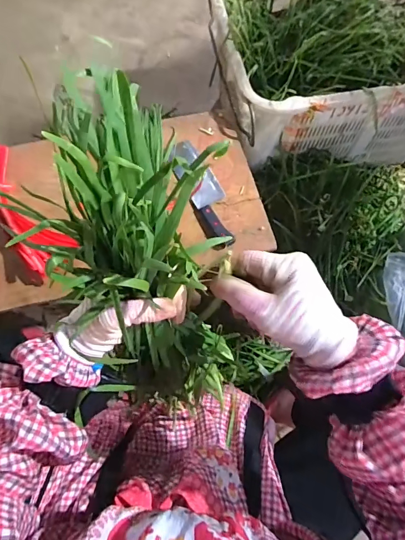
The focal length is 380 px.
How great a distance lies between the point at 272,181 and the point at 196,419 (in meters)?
0.656

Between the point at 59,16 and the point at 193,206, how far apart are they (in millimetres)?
1249

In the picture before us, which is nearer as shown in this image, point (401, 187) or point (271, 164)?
point (271, 164)

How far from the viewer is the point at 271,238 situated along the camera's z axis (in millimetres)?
762

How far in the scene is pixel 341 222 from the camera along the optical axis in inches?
36.62

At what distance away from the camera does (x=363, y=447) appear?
322 millimetres

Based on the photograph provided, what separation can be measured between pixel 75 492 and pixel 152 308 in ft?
1.007

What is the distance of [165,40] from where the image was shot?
4.529ft

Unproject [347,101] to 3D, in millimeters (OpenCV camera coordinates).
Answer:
(328, -383, 860)

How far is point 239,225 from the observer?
2.538 feet

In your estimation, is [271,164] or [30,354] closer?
[30,354]

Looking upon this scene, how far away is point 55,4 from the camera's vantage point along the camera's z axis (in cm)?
149.6

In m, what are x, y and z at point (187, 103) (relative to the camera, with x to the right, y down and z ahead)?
(-0.050, -0.548, 1.248)

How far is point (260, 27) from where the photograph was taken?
94.2 centimetres

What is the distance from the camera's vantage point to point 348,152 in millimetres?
1041

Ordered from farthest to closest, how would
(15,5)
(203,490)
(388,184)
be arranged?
(15,5) > (388,184) > (203,490)

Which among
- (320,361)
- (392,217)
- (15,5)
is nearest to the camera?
(320,361)

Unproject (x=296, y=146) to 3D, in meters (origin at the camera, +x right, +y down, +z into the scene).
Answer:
(0.242, -0.319, 0.974)

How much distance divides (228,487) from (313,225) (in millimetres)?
656

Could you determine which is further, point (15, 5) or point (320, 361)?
point (15, 5)

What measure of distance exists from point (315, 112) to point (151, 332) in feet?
2.305

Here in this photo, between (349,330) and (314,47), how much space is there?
0.885m

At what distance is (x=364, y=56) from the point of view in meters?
0.905
